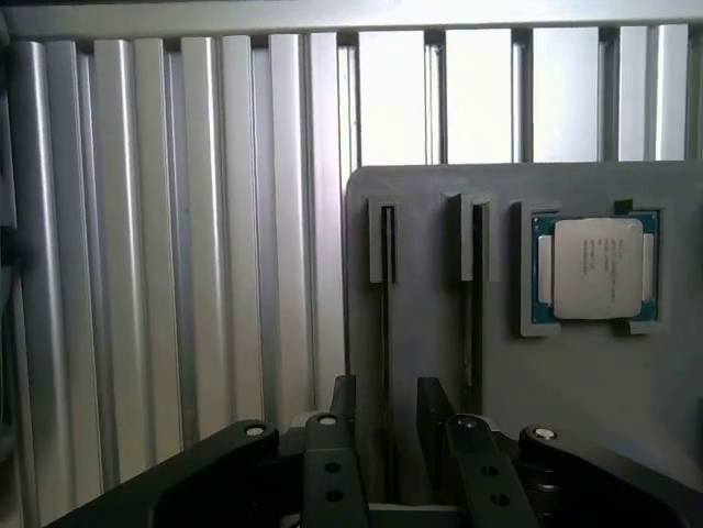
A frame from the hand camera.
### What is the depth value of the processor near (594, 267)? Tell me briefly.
Close to 179mm.

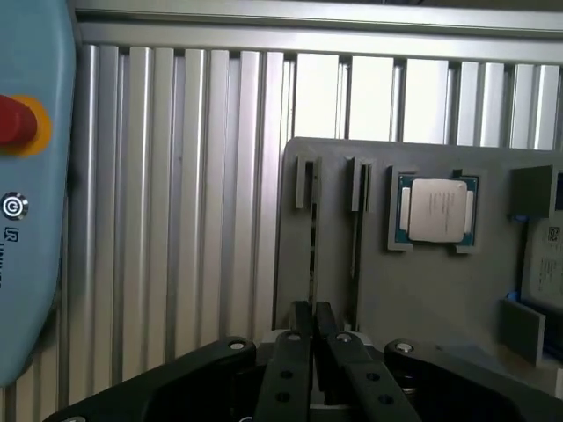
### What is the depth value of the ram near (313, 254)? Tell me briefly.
Close to 246mm.

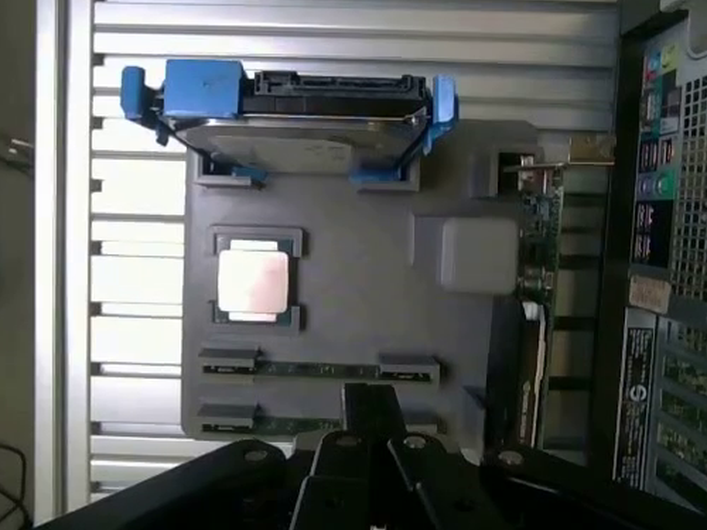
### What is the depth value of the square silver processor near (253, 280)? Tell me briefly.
Close to 332mm.

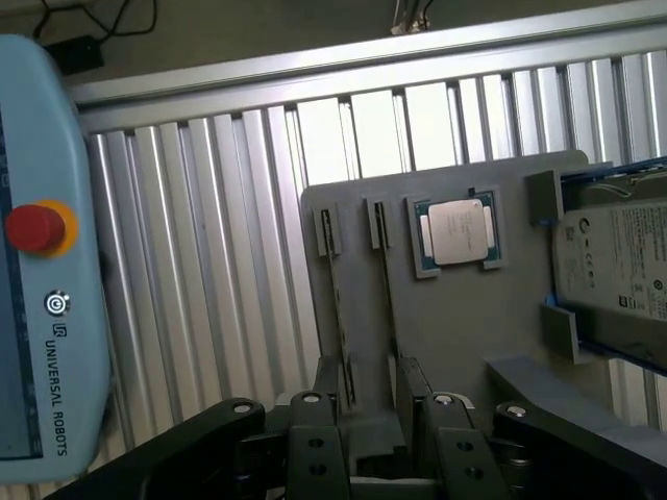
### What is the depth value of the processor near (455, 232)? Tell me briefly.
Close to 280mm.

